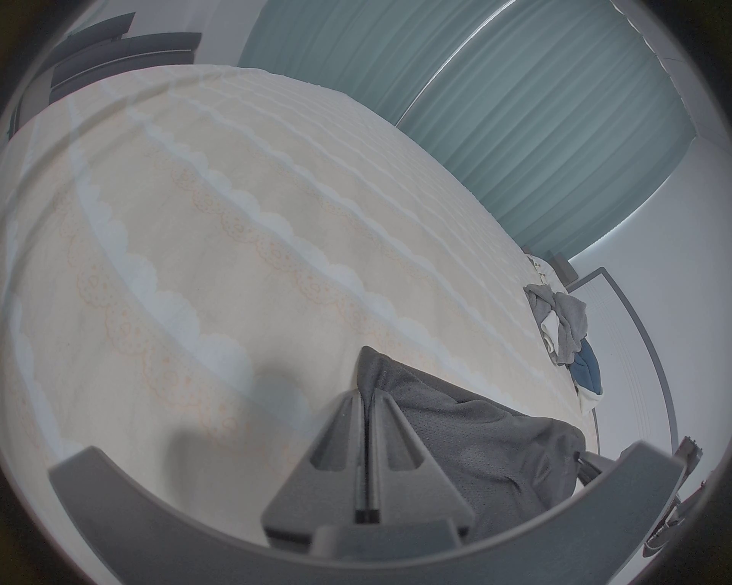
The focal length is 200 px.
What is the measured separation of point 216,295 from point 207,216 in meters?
0.05

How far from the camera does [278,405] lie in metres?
0.07

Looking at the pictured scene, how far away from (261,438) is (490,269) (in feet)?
1.27

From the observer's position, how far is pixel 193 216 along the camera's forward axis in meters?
0.08

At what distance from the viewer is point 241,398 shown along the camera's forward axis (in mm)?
62

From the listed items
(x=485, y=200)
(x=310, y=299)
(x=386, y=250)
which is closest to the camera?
(x=310, y=299)

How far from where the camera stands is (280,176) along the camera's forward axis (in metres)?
0.14

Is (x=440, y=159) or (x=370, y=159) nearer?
(x=370, y=159)

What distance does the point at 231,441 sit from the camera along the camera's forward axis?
52 mm

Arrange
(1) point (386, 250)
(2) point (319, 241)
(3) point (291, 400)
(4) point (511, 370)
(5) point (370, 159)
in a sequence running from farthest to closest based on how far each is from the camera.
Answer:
(5) point (370, 159)
(4) point (511, 370)
(1) point (386, 250)
(2) point (319, 241)
(3) point (291, 400)

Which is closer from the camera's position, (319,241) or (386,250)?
(319,241)

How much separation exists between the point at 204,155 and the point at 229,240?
9.4 cm

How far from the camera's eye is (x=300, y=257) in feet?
0.37

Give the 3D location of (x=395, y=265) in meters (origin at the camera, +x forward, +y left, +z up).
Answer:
(0.158, -0.025, 0.022)

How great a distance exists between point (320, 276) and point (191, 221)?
0.264 feet

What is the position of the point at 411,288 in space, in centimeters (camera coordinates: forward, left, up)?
(15.6, -3.8, 0.3)

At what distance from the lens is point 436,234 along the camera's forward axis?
0.805 feet

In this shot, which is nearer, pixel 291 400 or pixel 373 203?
pixel 291 400

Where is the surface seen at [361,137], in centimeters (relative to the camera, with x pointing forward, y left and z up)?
(32.7, 0.6, 30.8)

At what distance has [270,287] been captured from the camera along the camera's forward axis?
9.2 centimetres

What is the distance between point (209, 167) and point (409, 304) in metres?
0.18

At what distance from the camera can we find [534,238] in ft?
4.00

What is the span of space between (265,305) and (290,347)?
0.02 meters
